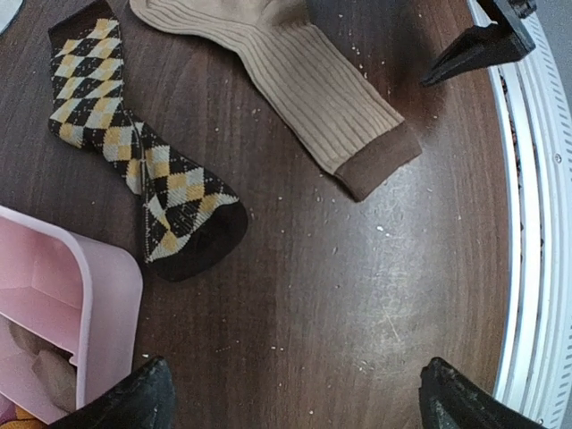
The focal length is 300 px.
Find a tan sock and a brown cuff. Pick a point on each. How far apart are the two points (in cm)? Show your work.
Tan sock: at (354, 134), depth ~ 21.4 cm
Brown cuff: at (366, 170), depth ~ 21.1 cm
Offset across the image ~ 2.9 cm
Depth offset = 21.4 - 21.1 = 0.3 cm
Distance = sqrt(offset across the image**2 + depth offset**2) = sqrt(2.9**2 + 0.3**2) = 2.9 cm
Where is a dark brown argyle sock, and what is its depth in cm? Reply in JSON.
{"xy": [195, 219], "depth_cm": 19.5}
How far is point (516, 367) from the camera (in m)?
0.202
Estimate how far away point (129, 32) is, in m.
0.212
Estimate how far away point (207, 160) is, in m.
0.204
